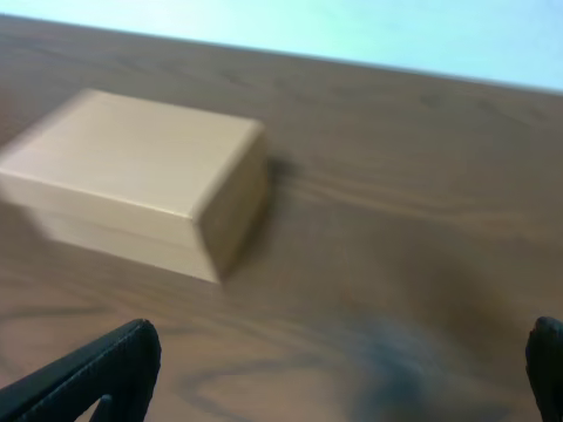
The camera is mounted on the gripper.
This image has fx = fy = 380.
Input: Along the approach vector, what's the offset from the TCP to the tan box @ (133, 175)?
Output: Roughly 8.9 inches.
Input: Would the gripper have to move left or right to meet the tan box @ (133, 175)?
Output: Left.
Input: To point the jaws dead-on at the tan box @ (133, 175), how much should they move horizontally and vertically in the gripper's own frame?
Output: Left by 6.9 inches, down by 1.4 inches.
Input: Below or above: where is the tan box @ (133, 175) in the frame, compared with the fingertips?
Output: Above.
